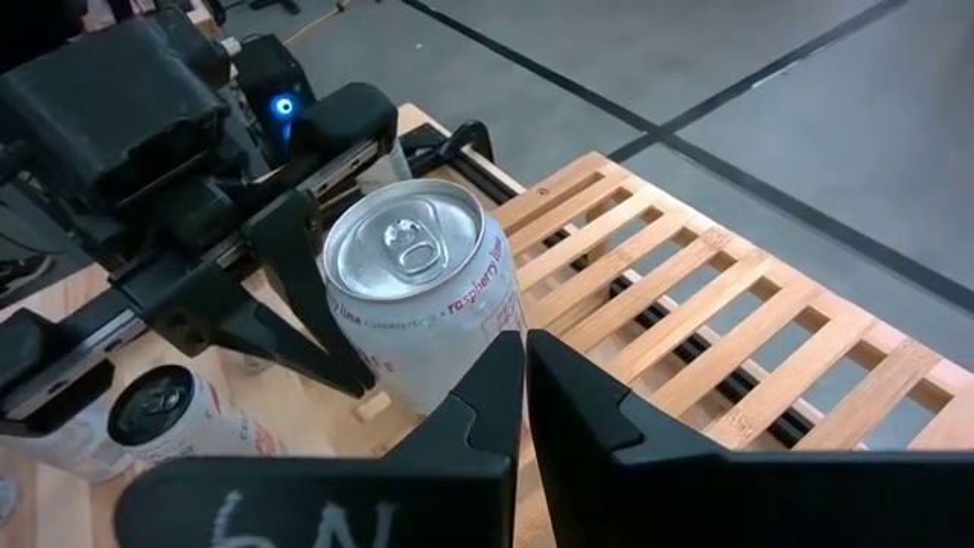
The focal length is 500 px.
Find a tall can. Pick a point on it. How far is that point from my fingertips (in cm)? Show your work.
Where the fingertips would meet: at (532, 356), depth ≈ 10.9 cm
Tall can: at (417, 261), depth ≈ 16.1 cm
Ahead = object depth − fingertip depth = 16.1 − 10.9 = 5.2 cm
Right of the fingertips ≈ -3.2 cm
Down from the fingertips ≈ -2.2 cm
Total distance = √(ahead² + right² + down²) = √(5.2² + (-3.2)² + (-2.2)²) = 6.5 cm
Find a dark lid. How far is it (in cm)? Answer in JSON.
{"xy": [149, 405], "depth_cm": 30.4}
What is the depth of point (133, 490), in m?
0.036
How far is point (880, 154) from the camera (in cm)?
167.7
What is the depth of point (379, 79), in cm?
271.3
